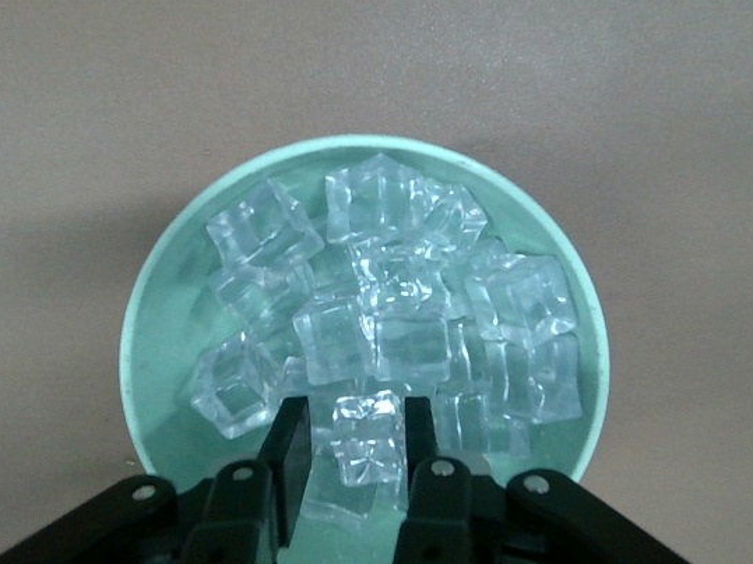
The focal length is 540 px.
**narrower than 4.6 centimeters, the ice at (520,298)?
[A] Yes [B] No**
A

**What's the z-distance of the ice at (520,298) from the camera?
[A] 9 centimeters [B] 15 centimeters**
B

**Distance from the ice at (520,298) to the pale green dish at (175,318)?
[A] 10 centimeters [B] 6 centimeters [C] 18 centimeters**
A

